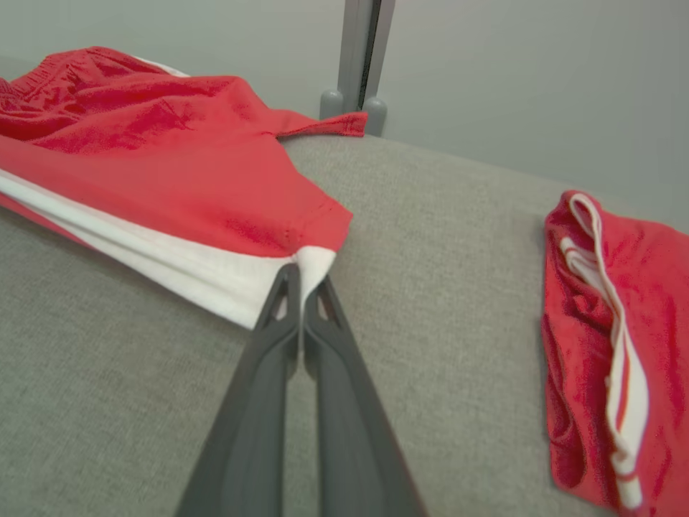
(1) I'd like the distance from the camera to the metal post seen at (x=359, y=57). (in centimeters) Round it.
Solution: 51
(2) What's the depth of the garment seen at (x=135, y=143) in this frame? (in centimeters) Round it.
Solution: 24
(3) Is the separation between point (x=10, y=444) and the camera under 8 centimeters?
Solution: no
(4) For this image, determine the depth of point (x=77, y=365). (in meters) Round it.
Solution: 0.15
